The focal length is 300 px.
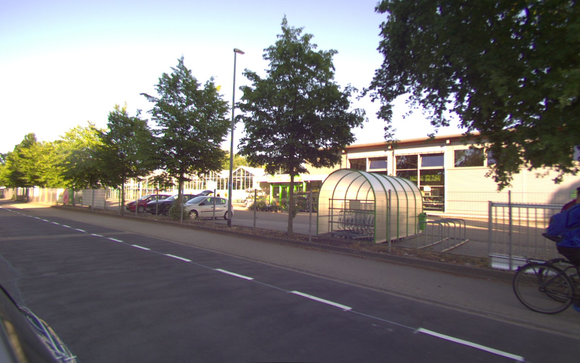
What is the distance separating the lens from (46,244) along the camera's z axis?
8353mm

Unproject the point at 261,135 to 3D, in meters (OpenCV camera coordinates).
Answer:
(-0.80, -1.45, 10.11)

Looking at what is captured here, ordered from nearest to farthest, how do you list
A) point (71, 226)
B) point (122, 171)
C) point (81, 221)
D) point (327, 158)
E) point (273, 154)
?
point (273, 154) < point (327, 158) < point (71, 226) < point (81, 221) < point (122, 171)

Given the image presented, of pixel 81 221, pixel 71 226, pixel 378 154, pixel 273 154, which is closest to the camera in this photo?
pixel 273 154

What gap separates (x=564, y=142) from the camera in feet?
19.5

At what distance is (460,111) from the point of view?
27.7ft

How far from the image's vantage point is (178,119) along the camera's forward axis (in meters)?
14.2

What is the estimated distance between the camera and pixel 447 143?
2584 cm

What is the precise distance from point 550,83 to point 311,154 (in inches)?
285

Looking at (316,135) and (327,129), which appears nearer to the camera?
(316,135)

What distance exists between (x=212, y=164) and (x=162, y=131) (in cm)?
289

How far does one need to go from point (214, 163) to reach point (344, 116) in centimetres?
746

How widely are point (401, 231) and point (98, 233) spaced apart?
11425 mm

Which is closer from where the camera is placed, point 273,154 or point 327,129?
point 273,154

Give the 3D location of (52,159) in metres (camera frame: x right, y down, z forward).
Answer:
(-22.71, -2.01, 29.30)

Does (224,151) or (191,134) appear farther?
(224,151)

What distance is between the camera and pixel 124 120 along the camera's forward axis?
19.3 metres

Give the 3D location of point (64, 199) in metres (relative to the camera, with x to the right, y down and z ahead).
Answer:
(-19.97, 1.70, 27.24)

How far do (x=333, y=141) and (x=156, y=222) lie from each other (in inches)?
391

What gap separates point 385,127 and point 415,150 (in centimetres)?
2213

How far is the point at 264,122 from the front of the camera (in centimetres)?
974

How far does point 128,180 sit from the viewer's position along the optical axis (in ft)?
69.5

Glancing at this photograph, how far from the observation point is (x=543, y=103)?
770cm
